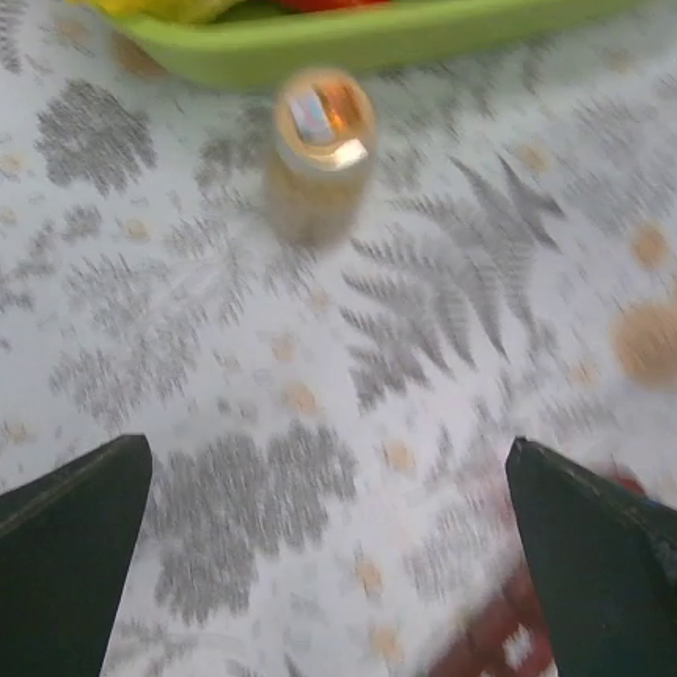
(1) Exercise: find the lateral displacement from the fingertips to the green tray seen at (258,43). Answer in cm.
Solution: Probably 3.1 cm left.
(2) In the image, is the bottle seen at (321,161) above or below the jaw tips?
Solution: In the image, the bottle seen at (321,161) is above the jaw tips.
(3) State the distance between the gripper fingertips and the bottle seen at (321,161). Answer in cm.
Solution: roughly 12.8 cm
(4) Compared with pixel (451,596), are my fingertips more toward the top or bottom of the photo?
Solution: The fingertips are closer to the top edge than pixel (451,596).
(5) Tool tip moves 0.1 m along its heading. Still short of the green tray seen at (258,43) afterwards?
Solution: Yes
